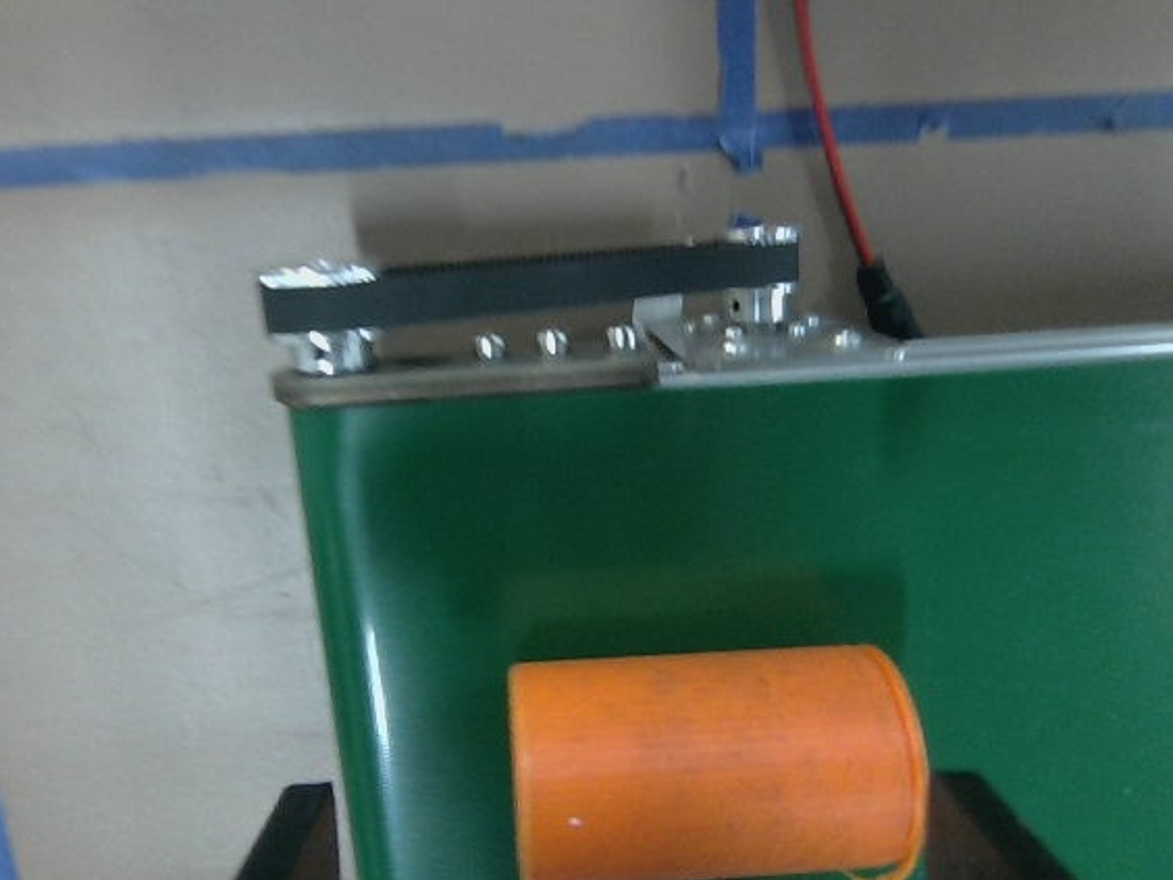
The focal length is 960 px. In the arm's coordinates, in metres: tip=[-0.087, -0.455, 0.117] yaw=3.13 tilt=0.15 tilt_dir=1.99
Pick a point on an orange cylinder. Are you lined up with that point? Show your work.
Orange cylinder: pixel (739, 762)
Where the gripper would land: (595, 674)
Offset right in the image ≈ 0.027 m
Offset up in the image ≈ -0.014 m
Image right, in the arm's axes = (cos(yaw), sin(yaw)) = (cos(3.13), sin(3.13)) = (-1.000, 0.012)
Image up, in the arm's axes = (-sin(yaw), cos(yaw)) = (-0.012, -1.000)
Move = offset right × image right + offset up × image up = 0.027 × (-1.000, 0.012) + (-0.014) × (-0.012, -1.000) = (-0.027, 0.014) m
New position = tip + move = (-0.087, -0.455) + (-0.027, 0.014) = (-0.114, -0.441) m
Distance to move = √((-0.027)² + 0.014²) = 0.030 m
Lined up (within 0.02 m)? 0.030 ≥ 0.02, so no
